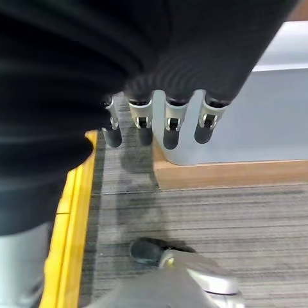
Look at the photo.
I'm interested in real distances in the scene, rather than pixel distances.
how far apart the point at column 270, row 49 and the point at column 252, row 217
Tell me briefly. -> My estimate is 20.0 inches.
What distance separates the point at column 270, row 49 from the camera? Tell me briefly. -> I'd estimate 7.4 inches.
How far apart are the point at column 107, row 233 and the point at column 137, row 190 in real space, point to point? Tell me briefly. -> Somewhere around 6.1 inches.
How far from the camera would you say the point at column 137, row 190 is? Tell me briefly. -> About 24.8 inches.
